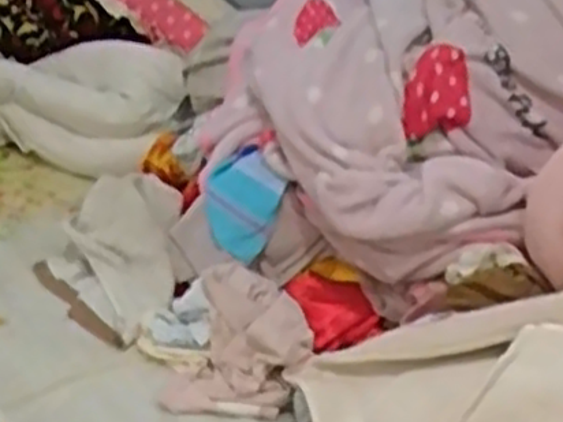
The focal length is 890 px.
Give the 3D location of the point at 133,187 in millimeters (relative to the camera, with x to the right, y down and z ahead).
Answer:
(-189, -30, 1127)

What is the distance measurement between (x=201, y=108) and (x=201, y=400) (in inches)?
20.29

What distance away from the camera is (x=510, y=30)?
1.110 metres

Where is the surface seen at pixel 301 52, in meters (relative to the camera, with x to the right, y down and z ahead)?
(0.021, -0.188, 1.094)

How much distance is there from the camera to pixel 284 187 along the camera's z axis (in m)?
1.024

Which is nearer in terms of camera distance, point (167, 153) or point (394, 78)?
point (394, 78)

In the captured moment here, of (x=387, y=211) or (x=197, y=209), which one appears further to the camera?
(x=197, y=209)

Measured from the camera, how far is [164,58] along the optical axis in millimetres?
1319

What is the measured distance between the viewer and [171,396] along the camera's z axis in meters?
0.876

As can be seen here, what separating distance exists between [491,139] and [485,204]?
10.6 cm

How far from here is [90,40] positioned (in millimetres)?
1396

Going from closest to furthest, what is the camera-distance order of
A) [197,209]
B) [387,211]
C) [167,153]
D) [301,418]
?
[301,418]
[387,211]
[197,209]
[167,153]

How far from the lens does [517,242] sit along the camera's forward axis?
0.985 meters

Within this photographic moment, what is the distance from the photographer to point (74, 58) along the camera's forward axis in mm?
1414

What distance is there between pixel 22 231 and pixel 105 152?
22.8 centimetres

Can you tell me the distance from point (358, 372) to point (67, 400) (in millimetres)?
288

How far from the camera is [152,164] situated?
50.35 inches

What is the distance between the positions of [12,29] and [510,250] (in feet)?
2.729

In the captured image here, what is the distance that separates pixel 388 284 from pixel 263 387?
0.693 feet

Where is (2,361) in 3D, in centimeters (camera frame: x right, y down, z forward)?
(-29.7, 16.0, 91.4)

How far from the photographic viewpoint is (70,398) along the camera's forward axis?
33.93 inches

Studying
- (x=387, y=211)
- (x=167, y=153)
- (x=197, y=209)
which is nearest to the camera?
(x=387, y=211)

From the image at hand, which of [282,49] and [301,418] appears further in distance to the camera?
[282,49]
